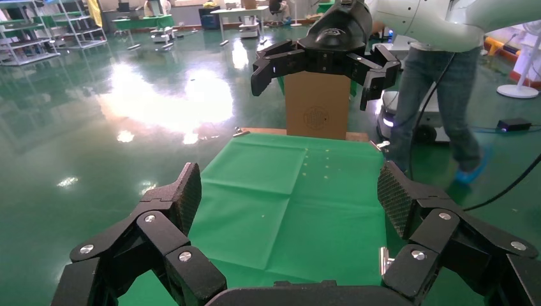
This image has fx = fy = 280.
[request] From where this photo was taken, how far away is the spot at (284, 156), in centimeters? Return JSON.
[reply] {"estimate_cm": 101.7}
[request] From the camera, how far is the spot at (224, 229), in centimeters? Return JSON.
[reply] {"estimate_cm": 72.5}
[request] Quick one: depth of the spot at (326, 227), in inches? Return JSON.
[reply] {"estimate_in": 29.1}
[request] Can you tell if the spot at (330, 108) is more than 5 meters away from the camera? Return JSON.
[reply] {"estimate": false}
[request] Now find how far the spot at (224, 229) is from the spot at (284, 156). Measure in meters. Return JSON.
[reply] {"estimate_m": 0.388}
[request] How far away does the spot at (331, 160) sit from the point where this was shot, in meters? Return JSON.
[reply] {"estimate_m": 1.002}
